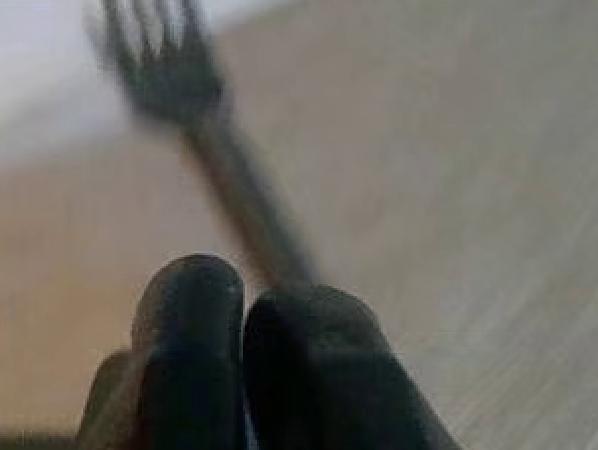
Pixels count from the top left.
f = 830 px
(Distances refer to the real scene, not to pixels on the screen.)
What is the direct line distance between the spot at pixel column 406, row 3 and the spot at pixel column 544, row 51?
It comes to 43 mm.
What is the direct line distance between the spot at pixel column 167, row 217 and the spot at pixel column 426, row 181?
It comes to 56 mm.
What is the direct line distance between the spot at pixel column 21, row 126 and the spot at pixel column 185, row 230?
It comes to 58 mm.
